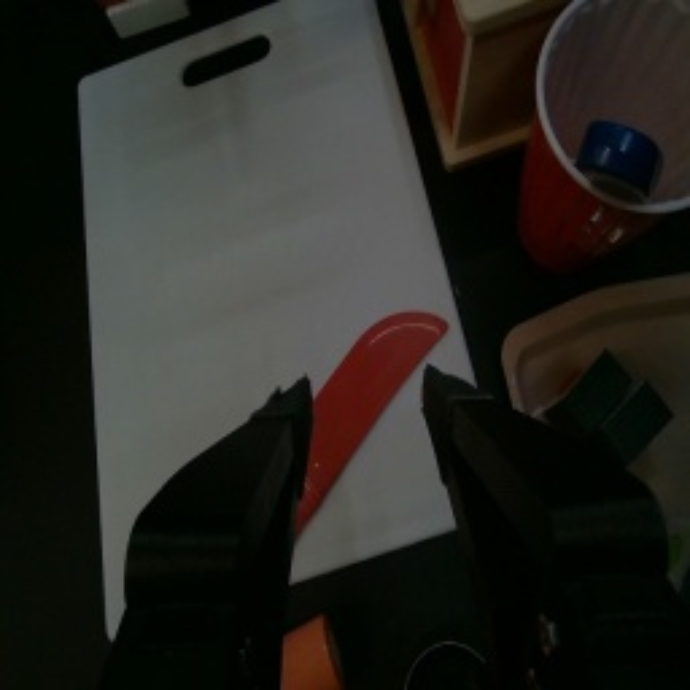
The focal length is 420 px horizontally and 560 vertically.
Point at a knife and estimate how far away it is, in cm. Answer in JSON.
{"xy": [370, 400], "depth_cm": 28.6}
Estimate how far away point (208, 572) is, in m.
0.070
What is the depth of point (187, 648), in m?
0.067
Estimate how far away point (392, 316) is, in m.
0.298
